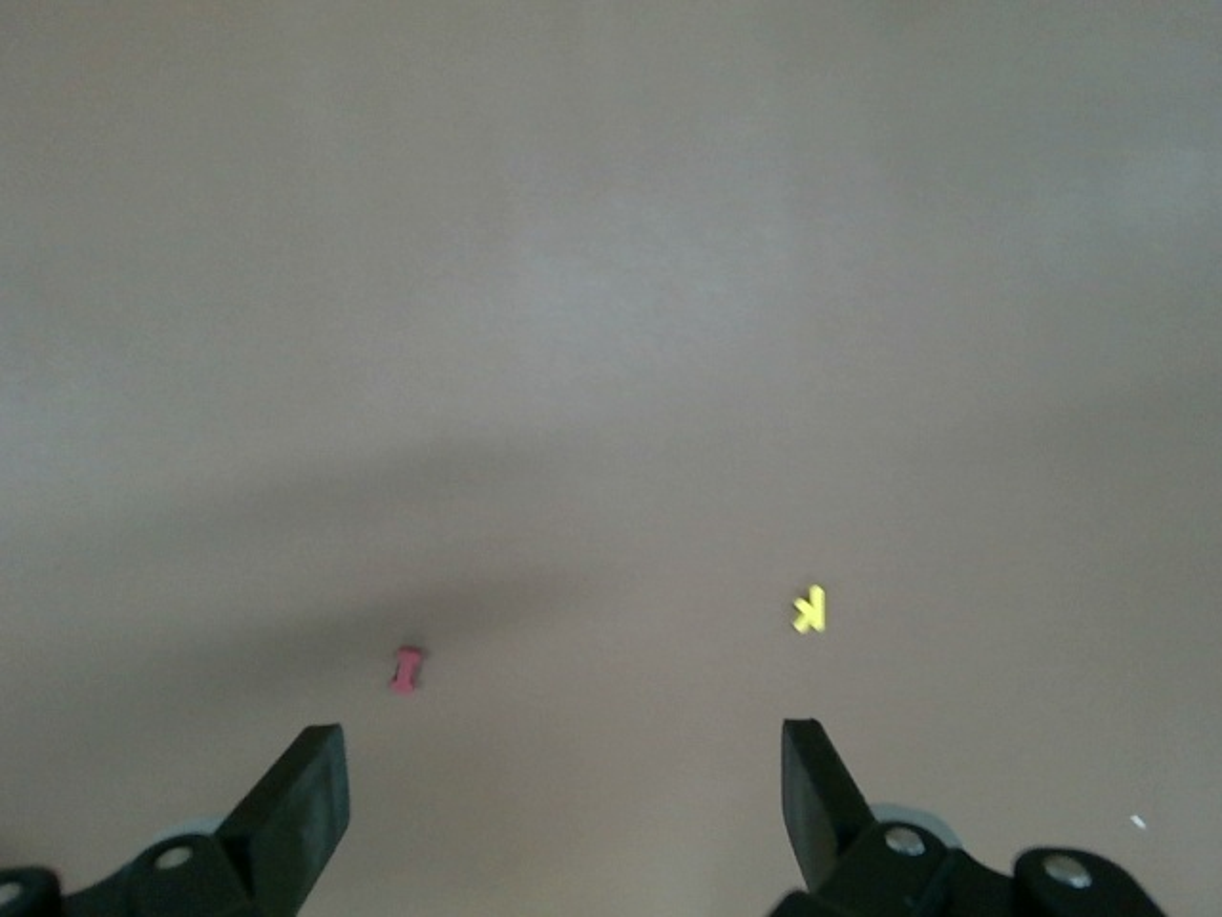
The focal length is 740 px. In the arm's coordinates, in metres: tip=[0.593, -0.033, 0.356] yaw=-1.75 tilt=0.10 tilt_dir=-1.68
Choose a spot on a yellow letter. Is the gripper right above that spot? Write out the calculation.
Yellow letter: at (812, 608)
Spot straight below the gripper: (544, 489)
Error right in the picture: about 0.199 m
Error up in the picture: about -0.097 m
Picture right, in the arm's axes = (cos(yaw), sin(yaw)) = (cos(-1.75), sin(-1.75)) = (-0.178, -0.984)
Picture up, in the arm's axes = (-sin(yaw), cos(yaw)) = (0.984, -0.178)
Move = error right * picture right + error up * picture up = 0.199 * (-0.178, -0.984) + (-0.097) * (0.984, -0.178) = (-0.131, -0.179) m
New position = tip + move = (0.593, -0.033) + (-0.131, -0.179) = (0.462, -0.212) m
Length of the move = sqrt((-0.131)^2 + (-0.179)^2) = 0.222 m
Lined up (within 0.02 m)? 0.222 >= 0.02, so no
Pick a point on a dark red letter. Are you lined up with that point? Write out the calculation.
Dark red letter: at (405, 669)
Spot straight below the gripper: (544, 489)
Error right in the picture: about -0.105 m
Error up in the picture: about -0.129 m
Picture right, in the arm's axes = (cos(yaw), sin(yaw)) = (cos(-1.75), sin(-1.75)) = (-0.178, -0.984)
Picture up, in the arm's axes = (-sin(yaw), cos(yaw)) = (0.984, -0.178)
Move = error right * picture right + error up * picture up = -0.105 * (-0.178, -0.984) + (-0.129) * (0.984, -0.178) = (-0.108, 0.126) m
New position = tip + move = (0.593, -0.033) + (-0.108, 0.126) = (0.485, 0.093) m
Length of the move = sqrt((-0.108)^2 + 0.126^2) = 0.166 m
Lined up (within 0.02 m)? 0.166 >= 0.02, so no
